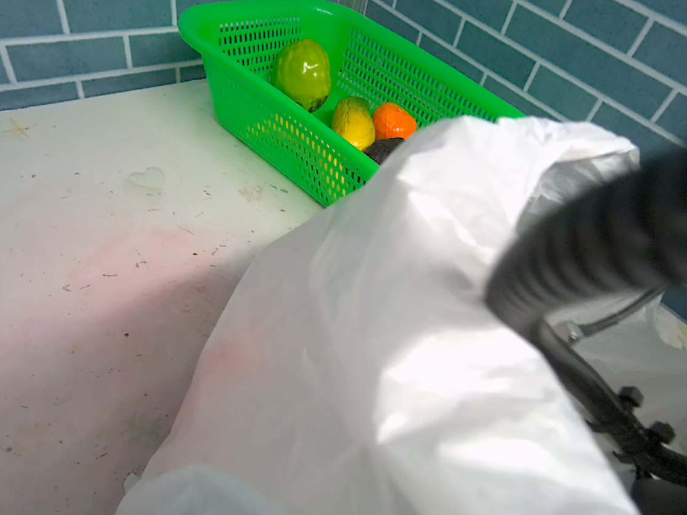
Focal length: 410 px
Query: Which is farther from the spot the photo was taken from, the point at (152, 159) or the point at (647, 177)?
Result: the point at (152, 159)
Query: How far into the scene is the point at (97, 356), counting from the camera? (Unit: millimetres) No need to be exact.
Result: 292 mm
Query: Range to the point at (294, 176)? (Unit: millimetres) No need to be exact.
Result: 459 mm
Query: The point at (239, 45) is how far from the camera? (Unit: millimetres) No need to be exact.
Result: 521 mm
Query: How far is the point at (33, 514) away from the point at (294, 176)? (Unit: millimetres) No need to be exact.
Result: 341 mm
